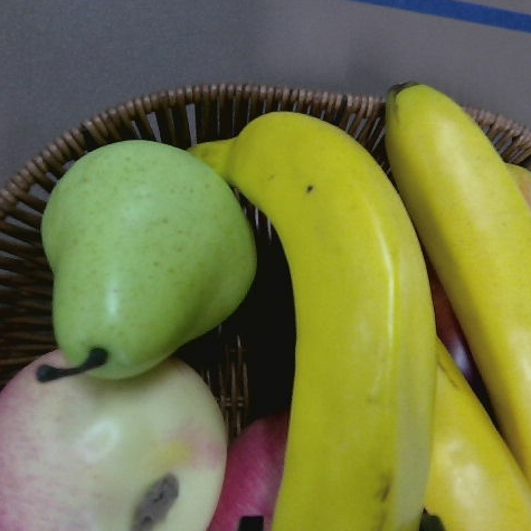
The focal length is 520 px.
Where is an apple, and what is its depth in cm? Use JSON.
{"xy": [89, 453], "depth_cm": 15.2}
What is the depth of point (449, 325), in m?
0.195
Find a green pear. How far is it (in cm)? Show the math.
Position in the image: (148, 235)
Opposite edges: (145, 370), (150, 142)
Span in the image = sqrt((150 - 145)^2 + (370 - 142)^2) = 228 px
True span ≈ 7.2 cm
Depth = focal length * true span / span in the image = 520 * 7.2 / 228 = 16.4 cm
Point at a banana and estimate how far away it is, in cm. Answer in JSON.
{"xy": [490, 254], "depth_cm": 17.5}
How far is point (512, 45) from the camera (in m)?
0.289
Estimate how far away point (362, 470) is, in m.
0.127
